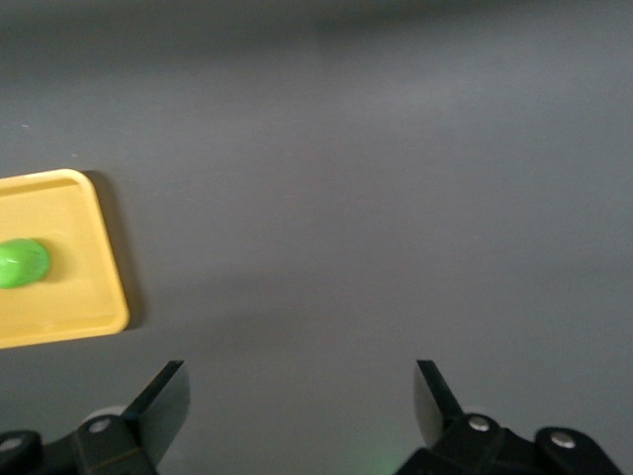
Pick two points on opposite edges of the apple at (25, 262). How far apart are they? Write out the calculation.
Actual size ≈ 7.2 cm
Edge pixels: (25, 238), (25, 285)
Size in pixels = 285 − 238 = 47 px
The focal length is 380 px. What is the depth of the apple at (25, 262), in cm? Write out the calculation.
Distance = focal length × actual size / size in pixels = 380 × 7.2 / 47 = 58.2 cm
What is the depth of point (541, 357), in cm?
62.1
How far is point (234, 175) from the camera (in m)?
0.574
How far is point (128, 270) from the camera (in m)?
0.612
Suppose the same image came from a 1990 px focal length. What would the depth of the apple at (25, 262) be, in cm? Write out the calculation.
Distance = focal length × actual size / size in pixels = 1990 × 7.2 / 47 = 304.9 cm
